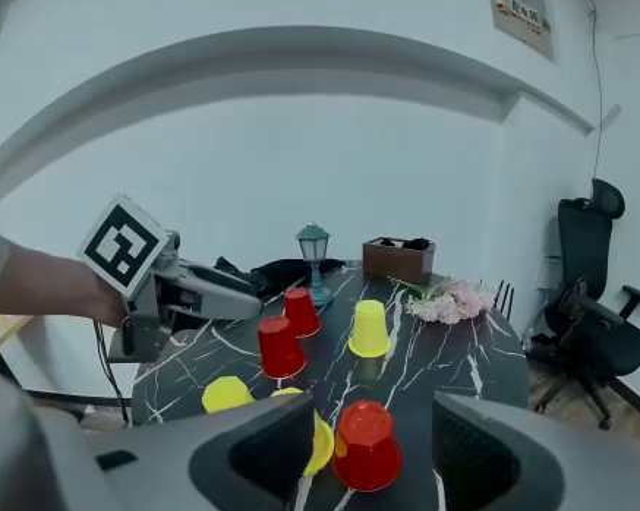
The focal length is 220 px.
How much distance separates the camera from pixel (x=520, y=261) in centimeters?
83.4
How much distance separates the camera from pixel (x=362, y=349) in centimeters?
33.6
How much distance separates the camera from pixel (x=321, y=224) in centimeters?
84.1
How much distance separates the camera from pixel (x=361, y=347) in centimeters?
33.8
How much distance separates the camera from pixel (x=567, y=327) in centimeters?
60.7
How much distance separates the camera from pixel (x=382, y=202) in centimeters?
83.1
